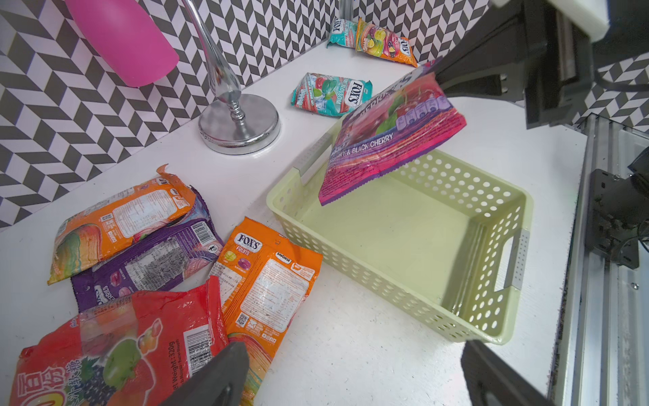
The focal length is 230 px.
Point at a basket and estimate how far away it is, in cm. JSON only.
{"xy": [386, 281], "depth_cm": 24.5}
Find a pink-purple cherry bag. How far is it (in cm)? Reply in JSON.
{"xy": [390, 133], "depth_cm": 20.2}
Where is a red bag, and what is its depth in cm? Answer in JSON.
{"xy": [141, 334], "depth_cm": 22.0}
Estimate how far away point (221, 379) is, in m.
0.074
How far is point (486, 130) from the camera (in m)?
0.484
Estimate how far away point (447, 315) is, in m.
0.219
